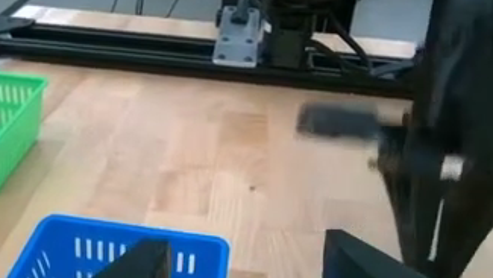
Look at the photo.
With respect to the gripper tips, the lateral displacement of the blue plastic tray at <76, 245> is 85 millimeters to the left.
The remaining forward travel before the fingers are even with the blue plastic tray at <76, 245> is 165 millimeters.
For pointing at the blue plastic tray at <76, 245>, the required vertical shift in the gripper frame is down.
